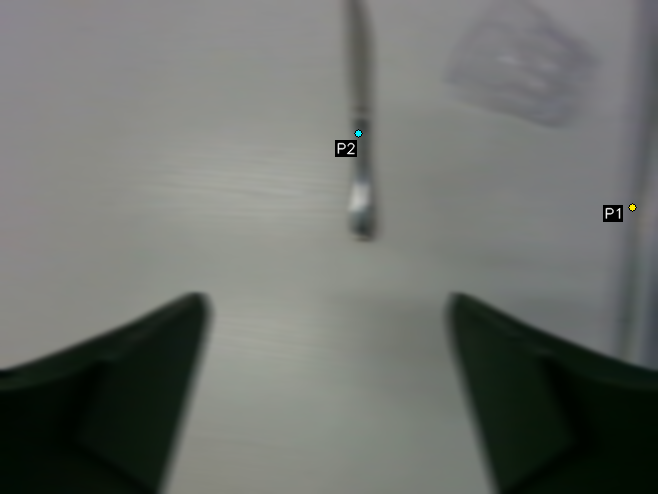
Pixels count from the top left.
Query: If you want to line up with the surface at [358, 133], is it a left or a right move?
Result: Easy: right.
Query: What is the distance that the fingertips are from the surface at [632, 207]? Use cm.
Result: roughly 26.1 cm
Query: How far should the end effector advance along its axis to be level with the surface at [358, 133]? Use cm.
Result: The surface at [358, 133] is 17.7 cm ahead.
